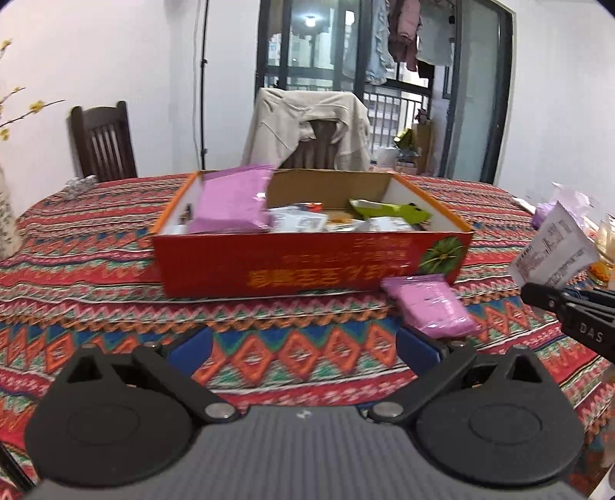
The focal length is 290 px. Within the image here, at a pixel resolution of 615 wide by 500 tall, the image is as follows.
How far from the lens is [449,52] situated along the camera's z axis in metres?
2.277

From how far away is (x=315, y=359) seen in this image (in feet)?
0.714

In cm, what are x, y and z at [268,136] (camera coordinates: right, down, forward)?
(-16.1, -51.2, 115.8)

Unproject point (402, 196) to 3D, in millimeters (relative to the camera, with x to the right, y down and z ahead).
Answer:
(155, -96, 440)

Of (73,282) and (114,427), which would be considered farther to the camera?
(73,282)

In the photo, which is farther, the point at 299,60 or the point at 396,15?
the point at 396,15

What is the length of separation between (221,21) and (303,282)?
1.905 meters

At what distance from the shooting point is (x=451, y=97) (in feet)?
6.669

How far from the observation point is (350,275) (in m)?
0.281

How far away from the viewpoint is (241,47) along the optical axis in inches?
59.00

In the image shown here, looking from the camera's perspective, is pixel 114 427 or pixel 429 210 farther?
pixel 429 210

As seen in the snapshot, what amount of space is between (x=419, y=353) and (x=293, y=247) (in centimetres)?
16.0

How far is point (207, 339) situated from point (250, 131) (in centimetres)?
122.9

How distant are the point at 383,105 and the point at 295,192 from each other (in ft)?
12.685

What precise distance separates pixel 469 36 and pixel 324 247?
9.303 feet

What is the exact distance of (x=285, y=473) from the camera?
0.138 feet

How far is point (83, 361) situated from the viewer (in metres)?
0.071

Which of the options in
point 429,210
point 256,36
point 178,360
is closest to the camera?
point 178,360

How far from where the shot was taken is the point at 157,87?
1.300 metres

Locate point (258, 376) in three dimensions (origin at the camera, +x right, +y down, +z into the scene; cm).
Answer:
(-3.5, 8.9, 20.0)

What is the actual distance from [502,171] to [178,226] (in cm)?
303.8

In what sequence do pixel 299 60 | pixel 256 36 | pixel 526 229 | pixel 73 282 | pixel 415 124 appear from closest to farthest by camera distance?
pixel 73 282 → pixel 526 229 → pixel 256 36 → pixel 299 60 → pixel 415 124

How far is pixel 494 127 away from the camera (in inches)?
85.22
